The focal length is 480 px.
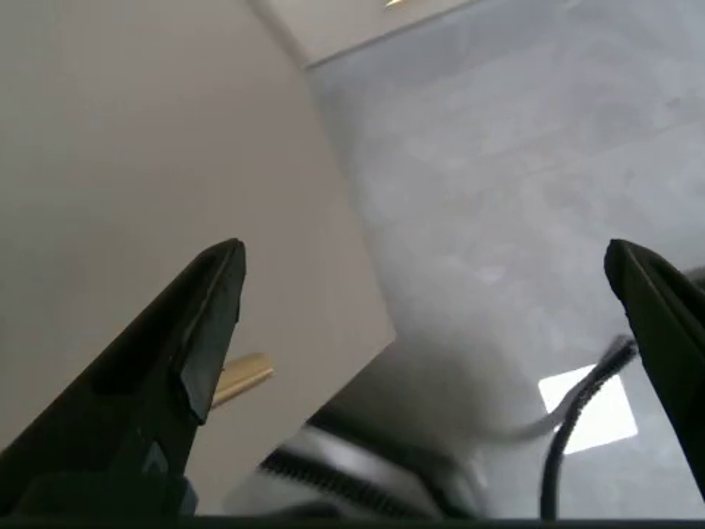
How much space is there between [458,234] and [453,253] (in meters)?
0.031

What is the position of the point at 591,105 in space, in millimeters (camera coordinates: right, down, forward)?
(366, -245, 704)

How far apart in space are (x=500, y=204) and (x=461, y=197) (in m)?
0.060

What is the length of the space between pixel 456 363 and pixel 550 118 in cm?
40.8

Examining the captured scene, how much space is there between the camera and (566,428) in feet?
2.210

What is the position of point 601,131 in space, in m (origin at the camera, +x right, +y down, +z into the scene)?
(0.378, -0.202, 0.696)

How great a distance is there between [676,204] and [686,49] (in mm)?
239

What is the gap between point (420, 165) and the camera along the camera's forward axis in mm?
766

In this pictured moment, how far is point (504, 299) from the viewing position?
72.1cm

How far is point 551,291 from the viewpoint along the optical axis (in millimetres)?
703

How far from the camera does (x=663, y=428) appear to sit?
64.0cm

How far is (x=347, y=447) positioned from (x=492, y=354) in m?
0.287

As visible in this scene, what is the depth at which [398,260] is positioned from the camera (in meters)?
0.766

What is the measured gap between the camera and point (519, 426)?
0.703 m

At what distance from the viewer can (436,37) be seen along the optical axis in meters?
0.731

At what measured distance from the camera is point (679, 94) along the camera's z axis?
0.672 metres

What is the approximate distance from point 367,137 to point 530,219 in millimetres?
291

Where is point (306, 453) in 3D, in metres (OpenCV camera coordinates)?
(-0.052, 0.215, 0.551)
